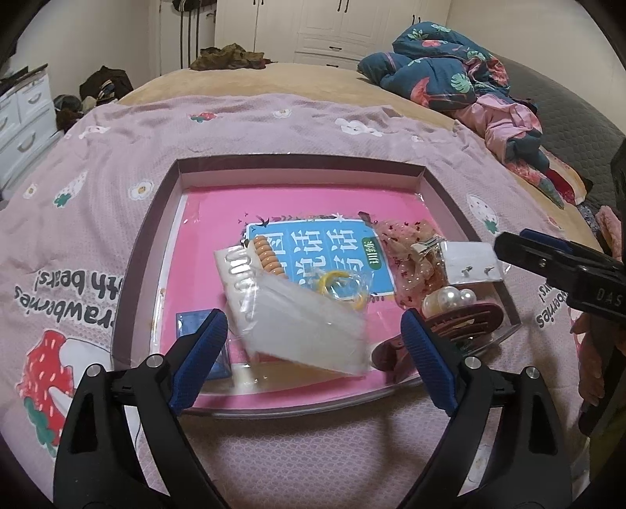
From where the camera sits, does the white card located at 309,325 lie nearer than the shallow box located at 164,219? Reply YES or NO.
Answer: YES
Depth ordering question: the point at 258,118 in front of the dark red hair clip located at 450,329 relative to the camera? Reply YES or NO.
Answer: NO
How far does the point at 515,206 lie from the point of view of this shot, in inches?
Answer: Approximately 12.9 inches
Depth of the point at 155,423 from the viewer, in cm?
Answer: Approximately 4.1 centimeters
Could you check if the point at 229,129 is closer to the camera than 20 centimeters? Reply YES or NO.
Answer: NO
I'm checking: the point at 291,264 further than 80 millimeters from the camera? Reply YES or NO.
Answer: YES
